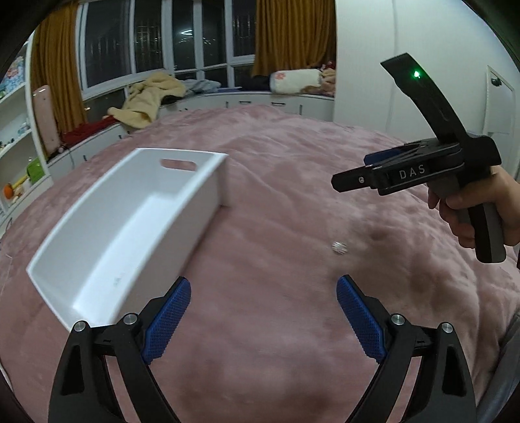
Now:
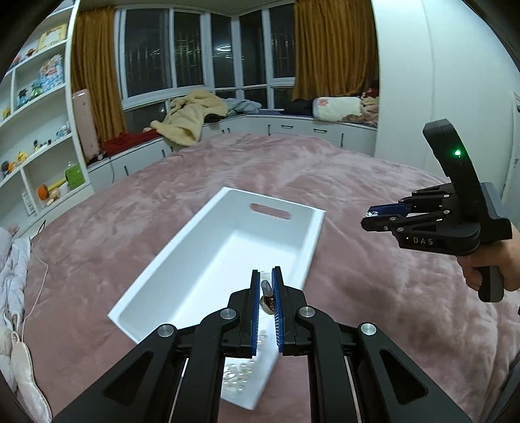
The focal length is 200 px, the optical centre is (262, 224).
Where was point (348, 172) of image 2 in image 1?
[290, 132]
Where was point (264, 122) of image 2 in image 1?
[221, 100]
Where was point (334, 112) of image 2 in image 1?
[292, 84]
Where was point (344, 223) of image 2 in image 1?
[272, 176]
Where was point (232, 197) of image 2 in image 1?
[144, 156]
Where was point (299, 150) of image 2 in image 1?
[240, 116]
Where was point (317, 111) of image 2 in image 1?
[275, 84]
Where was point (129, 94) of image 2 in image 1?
[89, 85]
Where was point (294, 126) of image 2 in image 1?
[252, 101]
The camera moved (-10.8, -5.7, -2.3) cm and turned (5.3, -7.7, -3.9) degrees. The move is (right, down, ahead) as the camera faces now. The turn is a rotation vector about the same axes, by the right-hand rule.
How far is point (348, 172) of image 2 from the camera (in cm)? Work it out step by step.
In image 1: (290, 132)
Lens distortion: too large to triangulate
Estimated depth ≈ 64.4 cm
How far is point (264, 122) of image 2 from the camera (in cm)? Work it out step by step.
In image 1: (221, 100)
Lens distortion: too large to triangulate
Estimated depth ≈ 198.3 cm
